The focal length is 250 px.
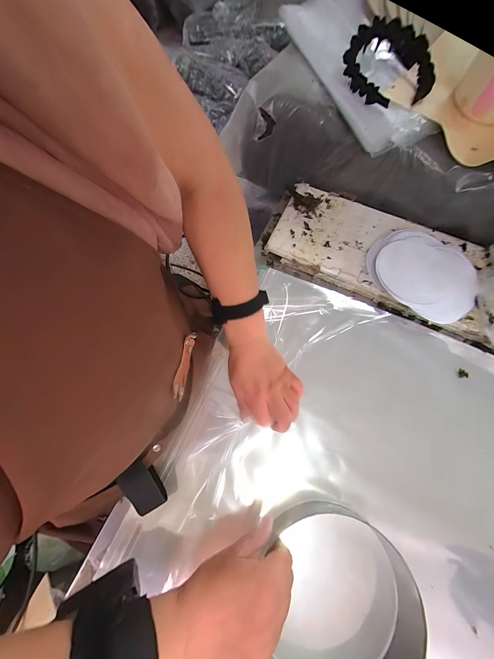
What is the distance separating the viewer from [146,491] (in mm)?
292

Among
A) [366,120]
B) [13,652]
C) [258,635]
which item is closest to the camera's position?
[13,652]

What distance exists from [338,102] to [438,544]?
692 millimetres

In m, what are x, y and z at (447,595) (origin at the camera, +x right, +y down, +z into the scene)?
(0.233, 0.309, 0.296)

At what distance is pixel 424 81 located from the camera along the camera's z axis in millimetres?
408

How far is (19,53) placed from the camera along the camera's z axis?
0.091m

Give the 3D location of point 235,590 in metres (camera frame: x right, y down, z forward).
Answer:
(-0.011, 0.240, 0.234)

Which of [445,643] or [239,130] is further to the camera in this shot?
[239,130]

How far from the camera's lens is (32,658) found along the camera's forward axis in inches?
7.36

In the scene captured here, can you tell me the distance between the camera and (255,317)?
1.089 ft

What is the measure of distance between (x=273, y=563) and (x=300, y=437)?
13.9 centimetres

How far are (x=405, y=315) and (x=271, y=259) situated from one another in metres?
0.251

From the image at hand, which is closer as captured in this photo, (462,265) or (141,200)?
(141,200)

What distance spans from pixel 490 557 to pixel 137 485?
431 millimetres

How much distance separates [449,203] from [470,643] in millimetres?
592

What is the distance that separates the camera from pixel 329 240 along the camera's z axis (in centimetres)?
45.9

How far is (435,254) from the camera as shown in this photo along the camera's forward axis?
0.434 meters

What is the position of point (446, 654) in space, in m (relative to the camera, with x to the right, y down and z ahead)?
(0.218, 0.355, 0.278)

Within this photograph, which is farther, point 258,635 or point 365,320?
point 365,320

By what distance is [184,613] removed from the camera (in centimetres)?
22.5

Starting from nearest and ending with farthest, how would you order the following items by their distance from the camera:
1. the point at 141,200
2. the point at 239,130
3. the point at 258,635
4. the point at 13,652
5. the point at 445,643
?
the point at 141,200
the point at 13,652
the point at 258,635
the point at 445,643
the point at 239,130

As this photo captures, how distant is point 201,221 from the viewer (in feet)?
0.790

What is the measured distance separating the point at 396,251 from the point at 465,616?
1.588 ft
